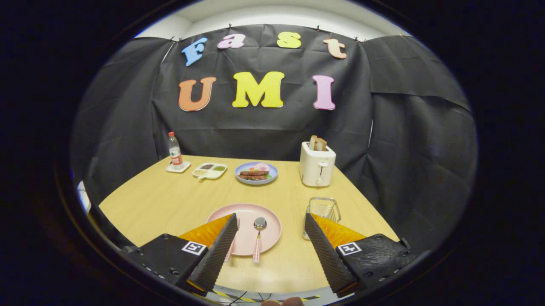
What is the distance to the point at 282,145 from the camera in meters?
0.92

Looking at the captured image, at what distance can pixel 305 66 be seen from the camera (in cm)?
75.8

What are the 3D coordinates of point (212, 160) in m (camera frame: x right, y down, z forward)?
(-0.391, 0.026, 0.780)

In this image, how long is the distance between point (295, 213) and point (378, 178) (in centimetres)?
81.9

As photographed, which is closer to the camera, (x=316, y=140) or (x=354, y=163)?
(x=316, y=140)

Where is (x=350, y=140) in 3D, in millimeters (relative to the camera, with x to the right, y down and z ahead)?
(556, -140, 915)

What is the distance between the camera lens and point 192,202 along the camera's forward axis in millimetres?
387

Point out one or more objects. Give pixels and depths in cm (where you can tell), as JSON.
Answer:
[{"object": "white toaster", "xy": [316, 165], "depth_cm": 52.4}, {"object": "white divided dish", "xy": [209, 170], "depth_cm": 60.4}, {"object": "fork", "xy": [229, 251]}, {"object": "water bottle", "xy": [174, 151]}, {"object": "wire cutlery holder", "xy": [324, 209]}, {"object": "pink plate", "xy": [268, 212], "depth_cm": 36.1}]

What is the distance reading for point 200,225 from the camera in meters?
0.30

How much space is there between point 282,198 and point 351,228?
0.895 feet

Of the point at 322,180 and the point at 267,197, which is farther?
the point at 322,180

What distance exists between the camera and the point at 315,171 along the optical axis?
1.748ft

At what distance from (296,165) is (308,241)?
535 mm

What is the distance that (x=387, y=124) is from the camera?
27.61 inches

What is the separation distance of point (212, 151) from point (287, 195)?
674 millimetres

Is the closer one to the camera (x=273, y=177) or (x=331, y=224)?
(x=331, y=224)

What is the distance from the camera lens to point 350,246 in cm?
6.2

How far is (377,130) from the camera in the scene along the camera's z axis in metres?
0.81
